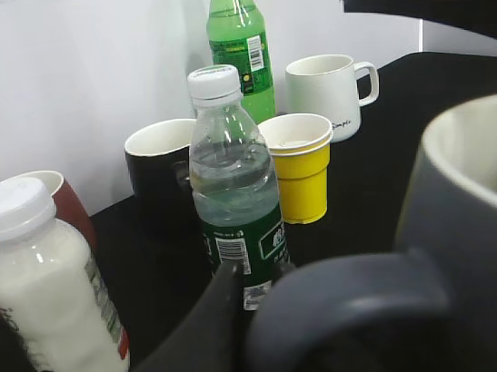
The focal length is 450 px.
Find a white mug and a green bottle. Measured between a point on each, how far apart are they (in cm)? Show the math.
White mug: pixel (322, 82), depth ≈ 52.5 cm
Green bottle: pixel (237, 33), depth ≈ 45.2 cm
Offset in the image plane ≈ 10.3 cm
Depth offset = 52.5 − 45.2 = 7.3 cm
Distance = √(offset in the image plane² + depth offset²) = √(10.3² + 7.3²) = 12.6 cm
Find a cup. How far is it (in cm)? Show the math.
Pixel: (156, 145)
Edge pixels: (159, 122), (163, 235)
Span in the image = √((163 − 159)² + (235 − 122)²) = 113 px
Real span ≈ 11.7 cm
Distance from the camera = focal length × real span ÷ span in the image = 450 × 11.7 ÷ 113 = 46.6 cm
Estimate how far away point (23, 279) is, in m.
0.231
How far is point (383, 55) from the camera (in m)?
0.770
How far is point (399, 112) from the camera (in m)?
0.592
